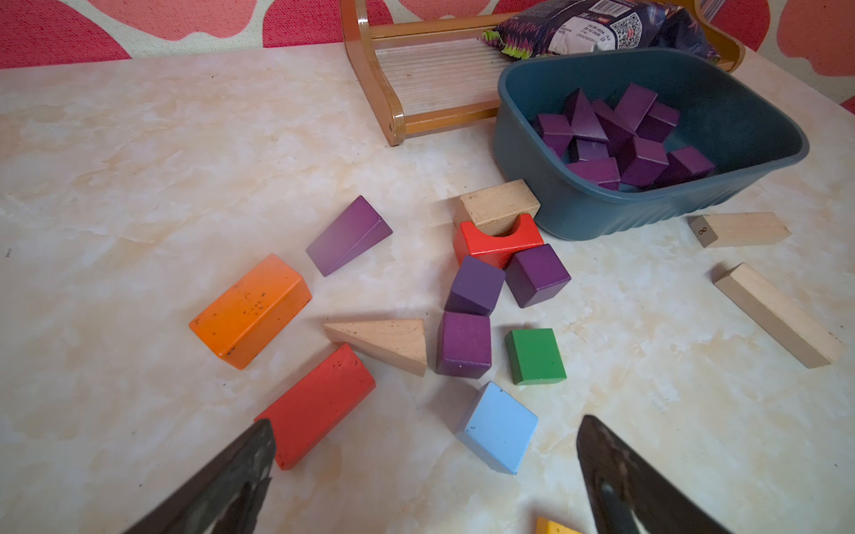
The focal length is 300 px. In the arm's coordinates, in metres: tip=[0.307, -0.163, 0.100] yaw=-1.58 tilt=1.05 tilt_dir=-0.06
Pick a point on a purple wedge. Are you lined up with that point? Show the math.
Purple wedge: at (348, 236)
Going straight down, the gripper lands at: (409, 446)
Offset right in the image: about -0.048 m
Offset up in the image: about 0.126 m
Image right, in the arm's axes = (cos(yaw), sin(yaw)) = (cos(-1.58), sin(-1.58)) = (-0.009, -1.000)
Image up, in the arm's axes = (-sin(yaw), cos(yaw)) = (1.000, -0.009)
Move = offset right * image right + offset up * image up = -0.048 * (-0.009, -1.000) + 0.126 * (1.000, -0.009) = (0.126, 0.047) m
New position = tip + move = (0.307, -0.163) + (0.126, 0.047) = (0.433, -0.116) m
Length of the move = sqrt(0.126^2 + 0.047^2) = 0.134 m
Lined up (within 0.02 m)? 0.134 >= 0.02, so no
